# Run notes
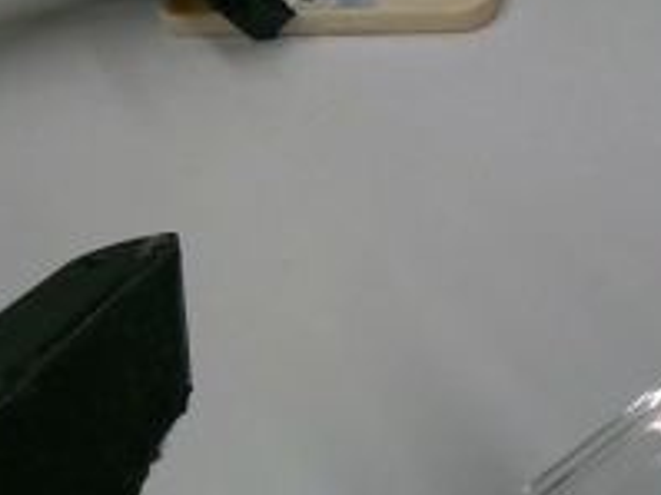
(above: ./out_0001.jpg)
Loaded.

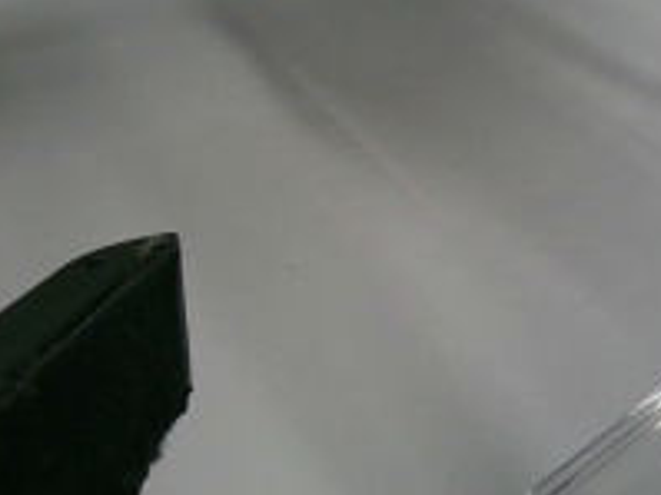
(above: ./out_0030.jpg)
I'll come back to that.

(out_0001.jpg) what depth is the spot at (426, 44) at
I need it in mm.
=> 303 millimeters
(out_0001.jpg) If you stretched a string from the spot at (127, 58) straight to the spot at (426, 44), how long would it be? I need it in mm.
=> 152 millimeters
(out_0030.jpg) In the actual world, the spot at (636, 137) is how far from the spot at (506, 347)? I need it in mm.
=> 91 millimeters
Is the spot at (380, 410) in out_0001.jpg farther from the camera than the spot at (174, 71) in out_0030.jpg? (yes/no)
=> no
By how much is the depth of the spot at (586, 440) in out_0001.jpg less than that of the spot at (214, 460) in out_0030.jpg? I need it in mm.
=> 36 millimeters
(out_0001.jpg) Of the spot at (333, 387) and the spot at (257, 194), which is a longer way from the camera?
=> the spot at (257, 194)
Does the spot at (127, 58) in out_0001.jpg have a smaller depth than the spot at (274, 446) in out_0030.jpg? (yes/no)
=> no
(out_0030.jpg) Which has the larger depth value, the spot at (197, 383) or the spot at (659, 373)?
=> the spot at (197, 383)
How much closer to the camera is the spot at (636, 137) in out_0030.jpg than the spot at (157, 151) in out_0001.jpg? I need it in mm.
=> 77 millimeters
